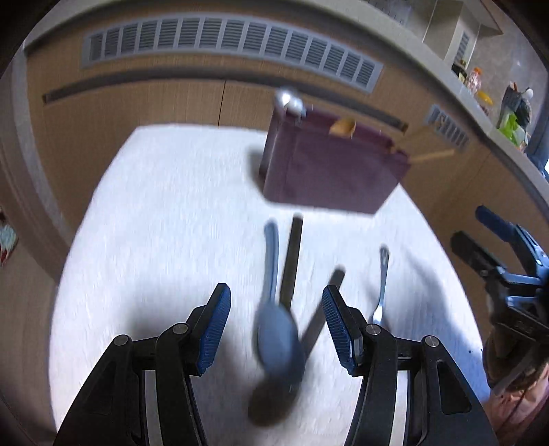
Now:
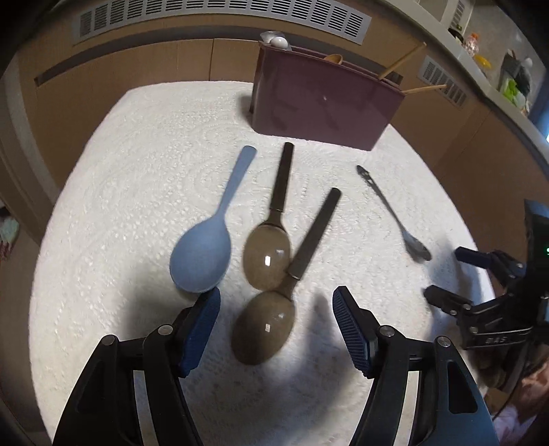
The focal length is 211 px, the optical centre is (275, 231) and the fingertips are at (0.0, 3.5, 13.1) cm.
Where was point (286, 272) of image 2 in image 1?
[294, 352]
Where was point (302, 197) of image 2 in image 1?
[309, 278]
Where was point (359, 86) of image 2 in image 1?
[369, 160]
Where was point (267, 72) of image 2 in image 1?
[281, 142]
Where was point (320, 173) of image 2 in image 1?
[326, 250]
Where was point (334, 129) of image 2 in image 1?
[341, 194]
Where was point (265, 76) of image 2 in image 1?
[279, 145]
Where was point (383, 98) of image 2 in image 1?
[391, 169]
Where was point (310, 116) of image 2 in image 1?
[319, 187]
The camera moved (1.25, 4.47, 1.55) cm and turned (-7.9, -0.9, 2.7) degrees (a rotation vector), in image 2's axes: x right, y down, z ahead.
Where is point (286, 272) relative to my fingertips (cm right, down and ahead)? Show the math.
Same point in image 1: (294, 352)
Lens distortion: too large to triangulate
Depth ≈ 13.6 cm
Right of the camera = (x − centre x) × depth ÷ focal length = (286 − 275) × 13.6 ÷ 211 = 0.7 cm
Down from the camera = (y − centre y) × depth ÷ focal length = (272 − 231) × 13.6 ÷ 211 = 2.6 cm
Offset = (right, down, depth) − fingertips = (0.7, 2.6, 13.6) − (0.0, 3.5, 13.1) = (0.7, -0.9, 0.5) cm
Between the fingers? maybe
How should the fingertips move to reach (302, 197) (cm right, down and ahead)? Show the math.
Same point in image 1: (309, 278)
Lens distortion: small
Corrected for the turn = (309, 278) rotated by (7.9, 0.9, -2.7) degrees = (313, 247)
Shift in y = 247 − 197 = 50 px
Pixels from centre = 247 − 231 = 16 px
Depth = (focal length × move down − pixels from centre × move ahead) ÷ shift = (211 × 4.47 − 16 × 1.55) ÷ 50 = (943.17 − 24.8) ÷ 50 = 918.37 ÷ 50 = 18.4 cm
Right of the camera = (x − centre x) × depth ÷ focal length = (302 − 275) × 18.4 ÷ 211 = 2.4 cm
Down from the camera = (y − centre y) × depth ÷ focal length = (197 − 231) × 18.4 ÷ 211 = -3.0 cm
Offset = (right, down, depth) − fingertips = (2.4, -3.0, 18.4) − (0.0, 3.5, 13.1) = (2.4, -6.5, 5.3) cm
Between the fingers? no
